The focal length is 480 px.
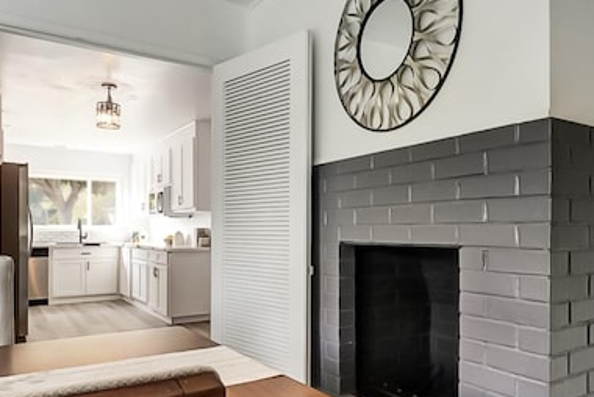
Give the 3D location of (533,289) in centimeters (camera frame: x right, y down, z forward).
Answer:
(70, 27, 137)

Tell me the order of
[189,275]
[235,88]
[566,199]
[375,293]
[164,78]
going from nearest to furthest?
[566,199] < [375,293] < [235,88] < [164,78] < [189,275]

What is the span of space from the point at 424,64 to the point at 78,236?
22.9 feet

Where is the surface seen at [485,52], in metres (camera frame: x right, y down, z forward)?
(0.61, -0.47, 1.59)

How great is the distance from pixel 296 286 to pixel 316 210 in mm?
389

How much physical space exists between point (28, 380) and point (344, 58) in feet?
5.71

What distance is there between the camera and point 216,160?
9.49 ft

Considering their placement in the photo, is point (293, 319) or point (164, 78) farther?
point (164, 78)

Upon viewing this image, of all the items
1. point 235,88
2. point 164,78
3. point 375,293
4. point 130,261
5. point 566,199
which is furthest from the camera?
point 130,261

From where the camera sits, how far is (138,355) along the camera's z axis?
4.23 feet

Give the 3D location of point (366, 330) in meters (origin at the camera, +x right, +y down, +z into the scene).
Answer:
(0.33, 0.63, 2.23)

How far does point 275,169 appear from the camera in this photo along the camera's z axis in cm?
254

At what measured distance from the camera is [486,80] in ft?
5.17

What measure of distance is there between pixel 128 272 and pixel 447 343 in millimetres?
5644

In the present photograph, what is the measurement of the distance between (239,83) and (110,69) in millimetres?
1611

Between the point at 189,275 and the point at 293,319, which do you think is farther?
the point at 189,275

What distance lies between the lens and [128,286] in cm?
692

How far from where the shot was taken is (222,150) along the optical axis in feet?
9.47

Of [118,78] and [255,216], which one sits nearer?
[255,216]

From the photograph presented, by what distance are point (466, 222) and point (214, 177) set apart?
171 centimetres

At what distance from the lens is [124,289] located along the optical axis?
7.18m

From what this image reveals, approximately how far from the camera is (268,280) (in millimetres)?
2512

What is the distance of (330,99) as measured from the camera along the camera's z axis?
91.8 inches
